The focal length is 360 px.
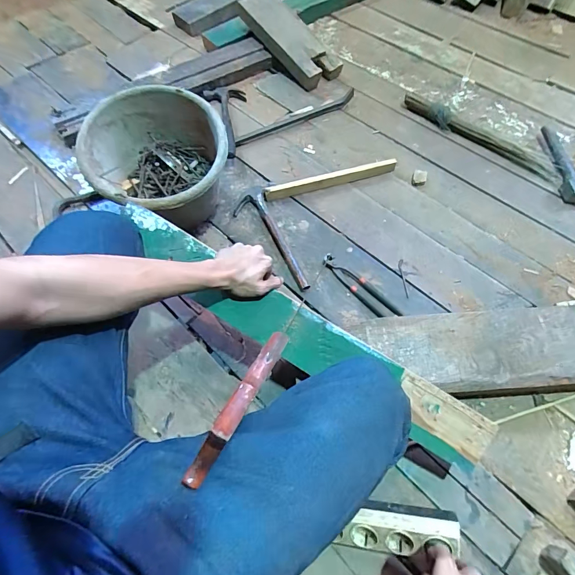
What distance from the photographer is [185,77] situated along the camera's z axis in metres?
1.097

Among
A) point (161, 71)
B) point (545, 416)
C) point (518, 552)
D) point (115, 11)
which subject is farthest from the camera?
point (115, 11)

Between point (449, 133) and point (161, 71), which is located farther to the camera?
point (161, 71)

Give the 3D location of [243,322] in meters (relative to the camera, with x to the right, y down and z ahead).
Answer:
(-0.074, 0.061, 0.636)

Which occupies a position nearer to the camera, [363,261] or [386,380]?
[386,380]

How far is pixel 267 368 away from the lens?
409 mm

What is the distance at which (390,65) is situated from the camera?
1131mm

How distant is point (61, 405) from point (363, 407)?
0.349 metres

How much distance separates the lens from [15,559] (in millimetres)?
284

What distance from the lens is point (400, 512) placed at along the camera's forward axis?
535 mm

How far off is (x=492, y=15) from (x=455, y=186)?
2.740ft

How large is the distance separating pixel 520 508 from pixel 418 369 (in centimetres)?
28.3

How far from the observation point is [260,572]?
1.176 feet

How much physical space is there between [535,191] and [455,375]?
58.1 centimetres

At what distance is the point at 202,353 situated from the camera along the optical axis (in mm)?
759

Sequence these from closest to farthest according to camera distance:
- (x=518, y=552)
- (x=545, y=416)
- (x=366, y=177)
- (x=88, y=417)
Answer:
(x=88, y=417) → (x=518, y=552) → (x=545, y=416) → (x=366, y=177)

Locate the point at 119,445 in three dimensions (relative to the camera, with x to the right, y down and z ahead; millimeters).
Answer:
(-187, 178, 423)

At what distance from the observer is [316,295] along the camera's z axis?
0.798 metres

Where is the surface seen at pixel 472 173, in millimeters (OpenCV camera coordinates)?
(498, -305, 911)

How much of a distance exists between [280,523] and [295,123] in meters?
0.975

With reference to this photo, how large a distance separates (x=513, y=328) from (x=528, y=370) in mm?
78

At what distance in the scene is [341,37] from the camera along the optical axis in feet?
3.930
